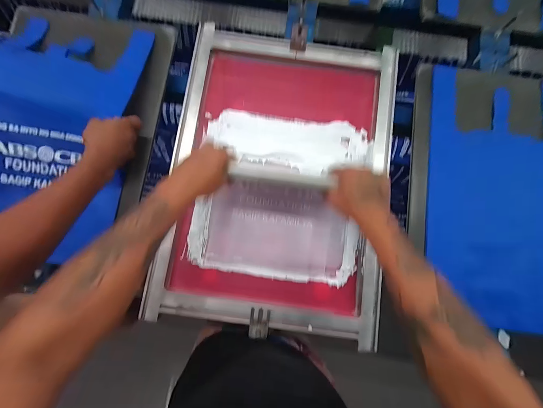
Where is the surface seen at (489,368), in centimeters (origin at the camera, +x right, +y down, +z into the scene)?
(21.8, 16.3, 25.3)

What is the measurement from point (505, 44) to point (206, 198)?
809 mm

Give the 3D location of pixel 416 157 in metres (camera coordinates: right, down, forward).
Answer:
(0.335, -0.107, 0.584)

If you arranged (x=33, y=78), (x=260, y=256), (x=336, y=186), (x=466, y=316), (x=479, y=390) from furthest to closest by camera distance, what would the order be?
1. (x=33, y=78)
2. (x=260, y=256)
3. (x=336, y=186)
4. (x=466, y=316)
5. (x=479, y=390)

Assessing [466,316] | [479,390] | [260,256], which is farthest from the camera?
[260,256]

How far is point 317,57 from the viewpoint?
0.596 metres

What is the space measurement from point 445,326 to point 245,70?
61.5cm

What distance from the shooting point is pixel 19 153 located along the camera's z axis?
553mm

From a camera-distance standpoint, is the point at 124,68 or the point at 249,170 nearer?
the point at 249,170

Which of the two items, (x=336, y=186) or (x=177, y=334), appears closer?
(x=336, y=186)

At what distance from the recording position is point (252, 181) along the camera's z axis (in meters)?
0.576

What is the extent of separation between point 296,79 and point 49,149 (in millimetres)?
579

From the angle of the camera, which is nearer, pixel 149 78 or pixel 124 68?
pixel 149 78

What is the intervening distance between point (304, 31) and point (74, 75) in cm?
62.0

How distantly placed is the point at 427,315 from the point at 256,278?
13.08 inches

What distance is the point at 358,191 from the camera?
0.407 meters

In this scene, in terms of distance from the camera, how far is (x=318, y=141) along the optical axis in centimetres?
58.9

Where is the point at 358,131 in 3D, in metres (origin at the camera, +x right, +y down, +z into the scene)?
(0.204, -0.171, 0.597)

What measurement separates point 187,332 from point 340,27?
109.9 cm

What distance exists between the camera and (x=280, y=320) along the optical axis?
52.4 centimetres

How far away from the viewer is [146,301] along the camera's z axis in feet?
1.686

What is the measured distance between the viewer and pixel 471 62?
2.135 feet

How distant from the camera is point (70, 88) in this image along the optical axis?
27.06 inches
